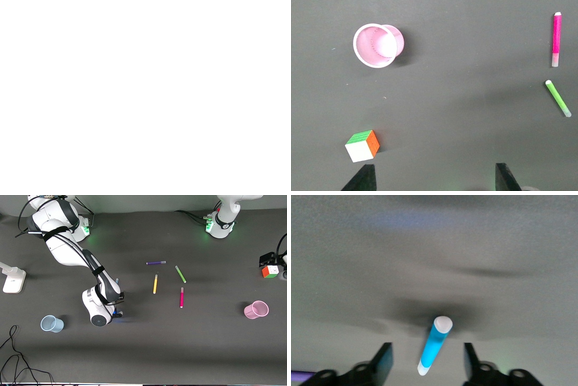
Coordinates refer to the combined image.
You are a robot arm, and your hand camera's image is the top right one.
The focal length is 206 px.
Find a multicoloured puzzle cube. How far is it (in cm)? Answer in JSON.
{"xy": [362, 145], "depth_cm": 56.0}
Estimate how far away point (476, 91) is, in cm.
56.5
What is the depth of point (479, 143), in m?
0.624
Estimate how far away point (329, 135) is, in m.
0.610
